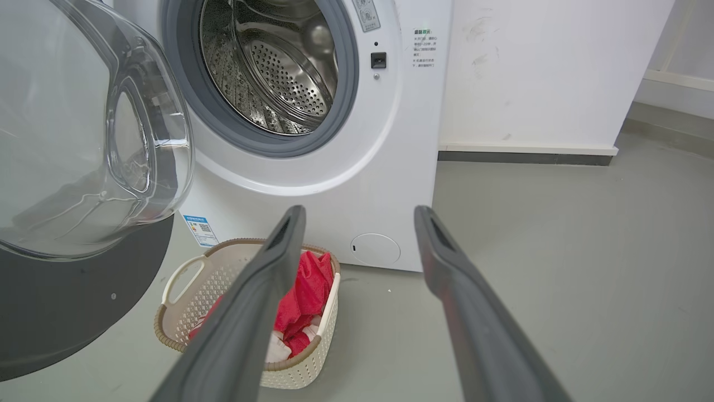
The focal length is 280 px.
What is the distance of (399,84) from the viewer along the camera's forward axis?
1.347 feet

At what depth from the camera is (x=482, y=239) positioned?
2.476 ft

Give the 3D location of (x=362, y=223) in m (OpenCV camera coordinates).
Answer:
(0.017, 0.053, 0.586)

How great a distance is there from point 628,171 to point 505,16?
2.346 ft

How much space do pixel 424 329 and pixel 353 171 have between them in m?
0.359

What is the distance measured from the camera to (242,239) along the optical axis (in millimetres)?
599

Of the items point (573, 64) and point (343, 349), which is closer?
point (343, 349)

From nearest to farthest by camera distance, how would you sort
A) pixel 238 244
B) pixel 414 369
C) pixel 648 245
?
pixel 414 369
pixel 238 244
pixel 648 245

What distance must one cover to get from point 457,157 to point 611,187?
1.669ft

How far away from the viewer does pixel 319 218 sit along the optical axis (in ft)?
1.974

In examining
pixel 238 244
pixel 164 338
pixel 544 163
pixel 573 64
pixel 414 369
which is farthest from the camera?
pixel 544 163

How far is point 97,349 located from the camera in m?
0.576

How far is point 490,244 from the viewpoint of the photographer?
29.09 inches

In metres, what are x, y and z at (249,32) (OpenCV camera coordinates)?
(-0.289, -0.459, 0.754)

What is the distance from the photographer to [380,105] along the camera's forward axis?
0.444m

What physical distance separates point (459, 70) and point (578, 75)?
0.368m

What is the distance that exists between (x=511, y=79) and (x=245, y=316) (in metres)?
1.074

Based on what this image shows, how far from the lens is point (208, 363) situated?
0.191 ft

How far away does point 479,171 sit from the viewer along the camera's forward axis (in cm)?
102.7

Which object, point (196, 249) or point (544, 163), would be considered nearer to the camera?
point (196, 249)

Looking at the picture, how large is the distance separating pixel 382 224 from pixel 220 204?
38.2cm

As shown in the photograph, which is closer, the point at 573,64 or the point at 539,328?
the point at 539,328

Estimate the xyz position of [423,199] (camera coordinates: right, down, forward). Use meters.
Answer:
(0.129, 0.002, 0.515)
